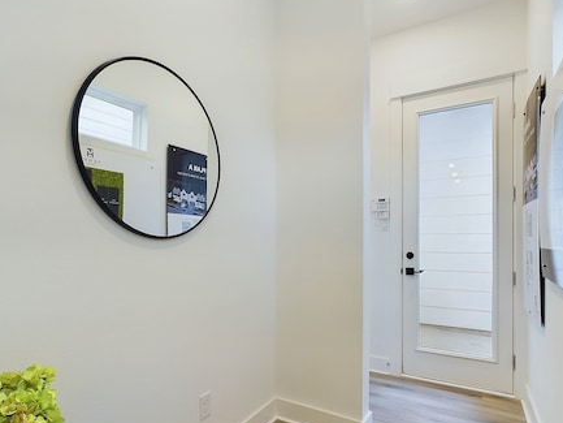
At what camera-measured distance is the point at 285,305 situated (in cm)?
220

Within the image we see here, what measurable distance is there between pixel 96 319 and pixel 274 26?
2160 mm

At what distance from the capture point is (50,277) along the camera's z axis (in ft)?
3.48

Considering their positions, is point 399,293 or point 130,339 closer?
point 130,339

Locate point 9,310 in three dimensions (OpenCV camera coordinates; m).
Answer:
(-0.82, 0.30, 0.96)

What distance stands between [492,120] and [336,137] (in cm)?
147

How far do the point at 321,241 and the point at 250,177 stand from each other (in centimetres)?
61

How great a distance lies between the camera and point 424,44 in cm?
291

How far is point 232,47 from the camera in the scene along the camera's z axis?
6.46 feet

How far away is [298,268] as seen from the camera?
85.4 inches

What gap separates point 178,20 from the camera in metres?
1.62

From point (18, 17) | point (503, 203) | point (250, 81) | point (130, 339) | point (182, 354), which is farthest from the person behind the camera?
point (503, 203)

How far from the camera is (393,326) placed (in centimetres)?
283

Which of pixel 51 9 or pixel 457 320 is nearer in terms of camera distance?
pixel 51 9

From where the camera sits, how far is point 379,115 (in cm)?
305

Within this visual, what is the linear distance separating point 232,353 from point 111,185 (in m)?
1.13

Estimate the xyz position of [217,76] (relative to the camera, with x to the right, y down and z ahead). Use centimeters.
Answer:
(-35, -73, 185)

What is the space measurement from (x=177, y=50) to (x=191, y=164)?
54 cm

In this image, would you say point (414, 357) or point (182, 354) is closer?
point (182, 354)

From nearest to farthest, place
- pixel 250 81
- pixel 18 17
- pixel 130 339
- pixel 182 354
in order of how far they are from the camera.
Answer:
pixel 18 17 → pixel 130 339 → pixel 182 354 → pixel 250 81

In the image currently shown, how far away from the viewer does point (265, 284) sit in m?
2.13

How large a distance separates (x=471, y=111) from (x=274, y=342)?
243 centimetres

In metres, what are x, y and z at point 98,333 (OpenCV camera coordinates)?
(-0.68, 0.46, 1.17)
